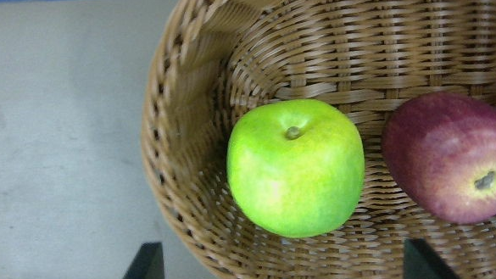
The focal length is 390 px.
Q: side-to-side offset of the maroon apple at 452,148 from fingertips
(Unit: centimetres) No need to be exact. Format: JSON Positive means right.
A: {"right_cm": 10}
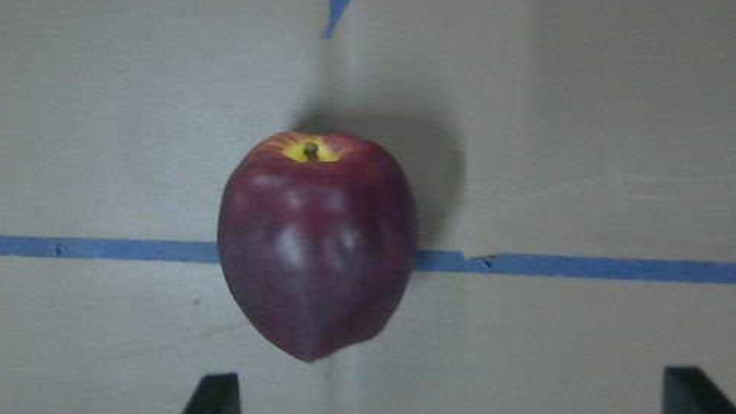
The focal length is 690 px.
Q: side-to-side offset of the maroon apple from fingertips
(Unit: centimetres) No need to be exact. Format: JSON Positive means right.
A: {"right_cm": -4}
